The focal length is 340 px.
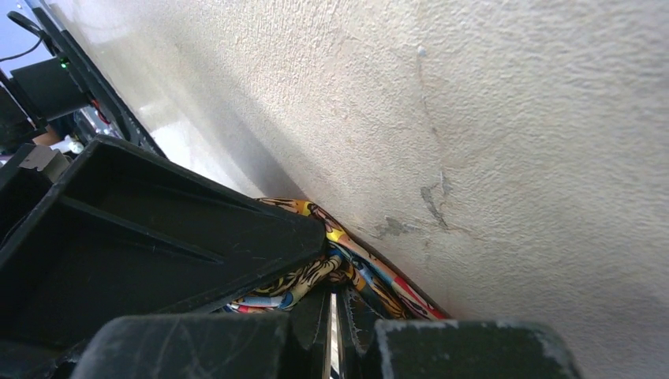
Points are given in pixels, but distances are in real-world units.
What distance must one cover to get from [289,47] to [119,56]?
23.4 centimetres

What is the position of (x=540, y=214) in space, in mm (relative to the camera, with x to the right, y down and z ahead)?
(36, 4, 61)

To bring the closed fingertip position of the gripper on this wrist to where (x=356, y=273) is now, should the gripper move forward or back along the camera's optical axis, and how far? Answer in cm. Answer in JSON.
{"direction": "back", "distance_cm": 2.4}

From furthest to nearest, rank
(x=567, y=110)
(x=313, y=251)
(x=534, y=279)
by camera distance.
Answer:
1. (x=313, y=251)
2. (x=534, y=279)
3. (x=567, y=110)

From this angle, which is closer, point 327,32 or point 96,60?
point 327,32

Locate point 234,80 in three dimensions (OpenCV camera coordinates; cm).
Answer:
(-3.9, -4.2, 12.7)

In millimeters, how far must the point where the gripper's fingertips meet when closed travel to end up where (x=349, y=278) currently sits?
22

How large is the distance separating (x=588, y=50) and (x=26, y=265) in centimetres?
12.5

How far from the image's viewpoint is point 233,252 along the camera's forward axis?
0.11 m

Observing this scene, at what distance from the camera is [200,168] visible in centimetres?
25.5

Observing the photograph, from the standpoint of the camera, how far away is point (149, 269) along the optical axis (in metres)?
0.10

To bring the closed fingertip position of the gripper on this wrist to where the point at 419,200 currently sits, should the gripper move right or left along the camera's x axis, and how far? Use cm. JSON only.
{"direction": "right", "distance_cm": 2.2}

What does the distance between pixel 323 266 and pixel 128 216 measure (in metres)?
0.07

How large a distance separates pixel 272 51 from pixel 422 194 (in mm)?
58

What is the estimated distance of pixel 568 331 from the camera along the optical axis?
7.1 centimetres

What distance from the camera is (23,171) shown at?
0.10 meters

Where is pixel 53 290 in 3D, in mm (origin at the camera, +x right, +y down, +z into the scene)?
(-78, 26, 92)

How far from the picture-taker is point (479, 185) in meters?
0.07

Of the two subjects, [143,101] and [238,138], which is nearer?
[238,138]

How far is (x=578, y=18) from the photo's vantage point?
0.04 meters

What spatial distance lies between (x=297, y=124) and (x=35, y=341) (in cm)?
9.0

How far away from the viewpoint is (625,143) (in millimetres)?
45

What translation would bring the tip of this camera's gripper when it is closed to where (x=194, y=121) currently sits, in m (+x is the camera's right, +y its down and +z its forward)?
(-0.083, -0.078, 0.053)

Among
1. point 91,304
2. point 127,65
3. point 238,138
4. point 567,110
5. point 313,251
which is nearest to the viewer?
point 567,110

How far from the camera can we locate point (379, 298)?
0.12 meters

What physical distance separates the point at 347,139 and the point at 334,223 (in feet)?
0.14

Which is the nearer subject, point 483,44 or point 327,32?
point 483,44
